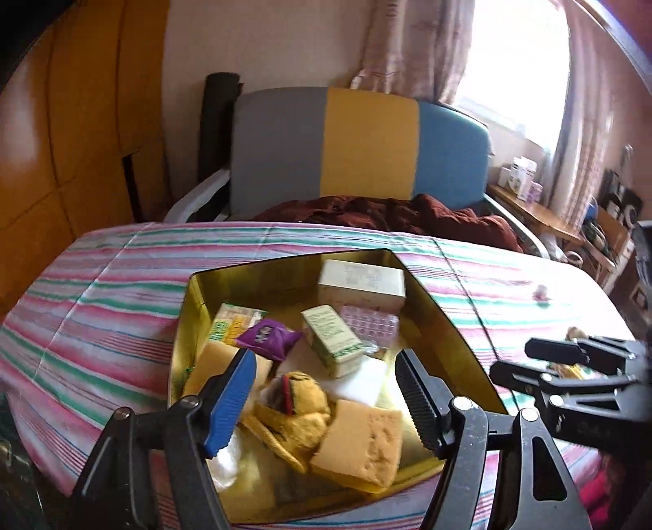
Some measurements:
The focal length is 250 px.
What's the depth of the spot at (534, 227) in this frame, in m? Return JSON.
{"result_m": 0.800}

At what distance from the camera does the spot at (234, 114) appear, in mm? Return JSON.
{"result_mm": 800}

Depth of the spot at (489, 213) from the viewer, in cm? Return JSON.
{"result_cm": 93.0}

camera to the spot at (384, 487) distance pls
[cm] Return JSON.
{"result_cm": 13.1}

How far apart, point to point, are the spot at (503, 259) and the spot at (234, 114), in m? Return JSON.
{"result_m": 1.060}

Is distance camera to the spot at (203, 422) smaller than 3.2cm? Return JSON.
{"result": false}

